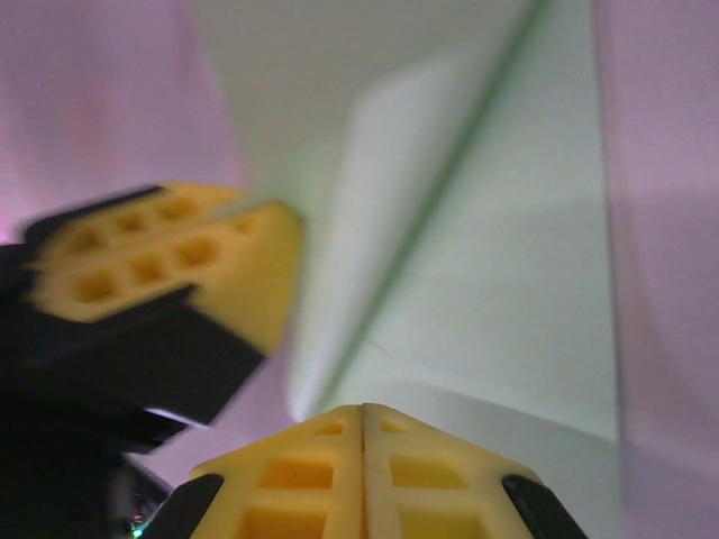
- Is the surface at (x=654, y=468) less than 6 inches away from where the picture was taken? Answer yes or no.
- yes
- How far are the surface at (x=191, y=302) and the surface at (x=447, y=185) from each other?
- 2.5 inches
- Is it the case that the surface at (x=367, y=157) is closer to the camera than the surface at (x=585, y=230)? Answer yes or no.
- no
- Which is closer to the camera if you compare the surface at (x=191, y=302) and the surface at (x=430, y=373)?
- the surface at (x=191, y=302)
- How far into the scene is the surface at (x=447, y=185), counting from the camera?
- 3.8 inches
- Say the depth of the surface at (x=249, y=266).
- 4.4 inches
